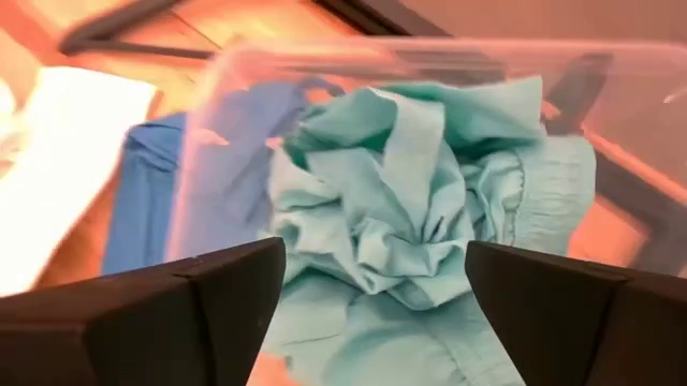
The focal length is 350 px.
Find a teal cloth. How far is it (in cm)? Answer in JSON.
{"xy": [421, 167], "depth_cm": 18.1}
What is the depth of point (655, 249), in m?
0.279
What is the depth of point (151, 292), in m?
0.051
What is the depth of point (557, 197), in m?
0.195
